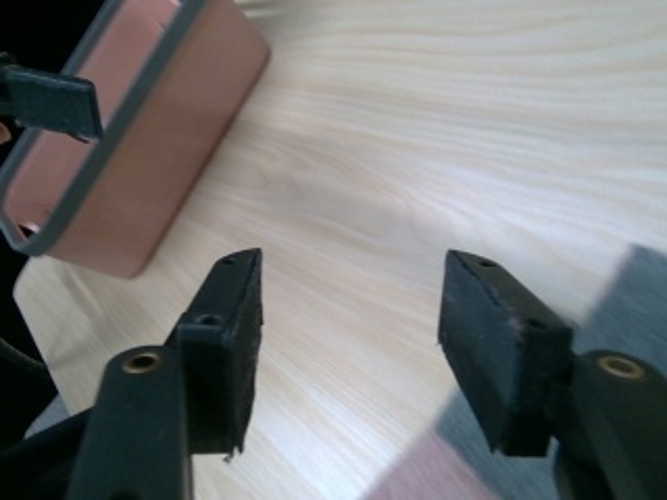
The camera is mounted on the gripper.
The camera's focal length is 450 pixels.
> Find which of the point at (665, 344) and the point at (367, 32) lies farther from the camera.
point at (367, 32)
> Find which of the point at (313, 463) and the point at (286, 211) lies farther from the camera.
point at (286, 211)
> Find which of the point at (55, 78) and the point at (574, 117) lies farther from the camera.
point at (574, 117)
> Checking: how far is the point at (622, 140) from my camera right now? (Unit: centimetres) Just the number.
20
